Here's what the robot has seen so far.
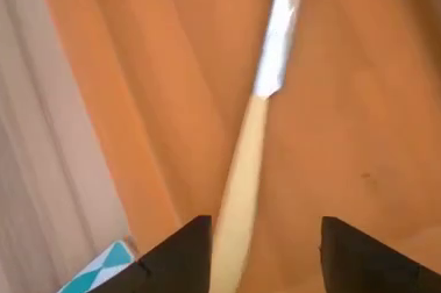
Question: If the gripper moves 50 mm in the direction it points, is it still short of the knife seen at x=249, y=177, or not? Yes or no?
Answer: yes

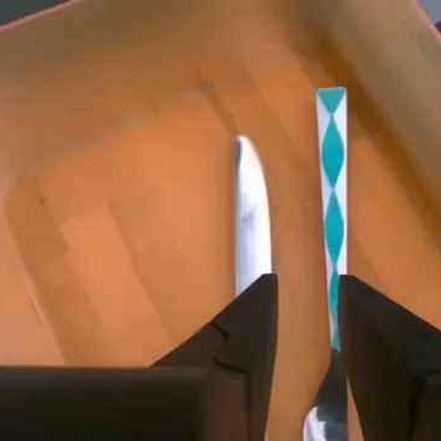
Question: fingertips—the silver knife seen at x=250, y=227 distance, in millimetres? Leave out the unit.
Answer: 70

